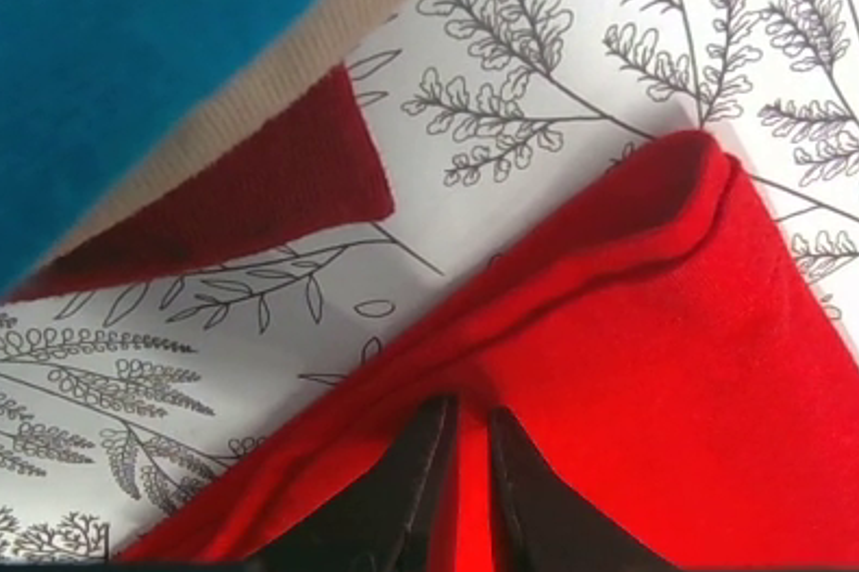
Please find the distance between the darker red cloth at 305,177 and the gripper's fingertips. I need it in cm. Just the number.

6.8

